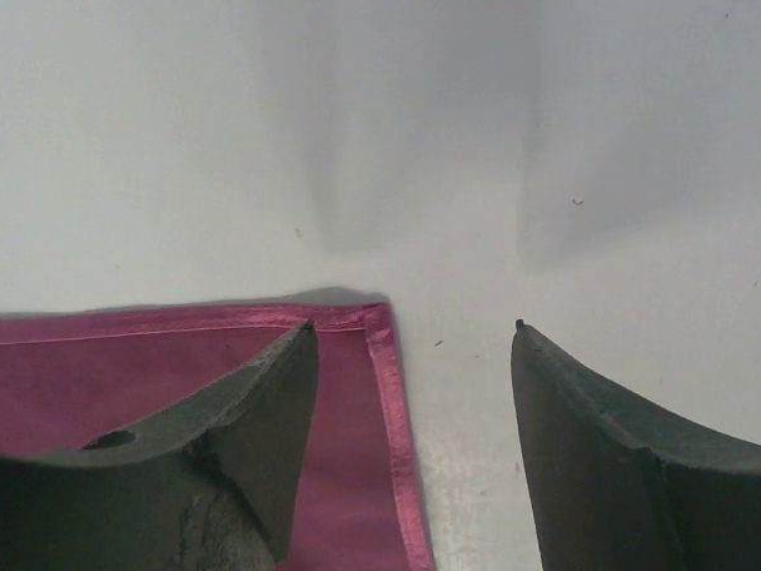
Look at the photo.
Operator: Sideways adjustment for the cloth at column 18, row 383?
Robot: Looks like 14.2 cm left.
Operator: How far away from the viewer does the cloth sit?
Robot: It's 19.1 cm away.
